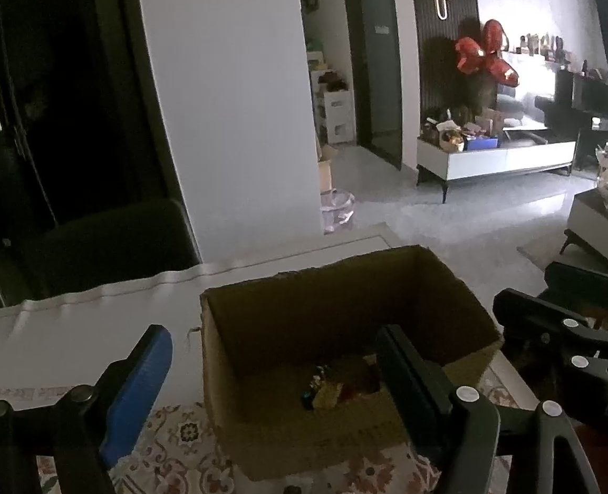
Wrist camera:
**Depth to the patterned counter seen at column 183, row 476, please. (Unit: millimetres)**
269

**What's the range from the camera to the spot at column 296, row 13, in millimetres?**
1018

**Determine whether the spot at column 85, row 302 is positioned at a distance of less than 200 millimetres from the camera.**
No

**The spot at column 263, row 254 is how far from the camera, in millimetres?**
607

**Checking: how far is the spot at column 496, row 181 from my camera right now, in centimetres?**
243.0

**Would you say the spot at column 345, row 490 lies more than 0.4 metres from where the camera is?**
No

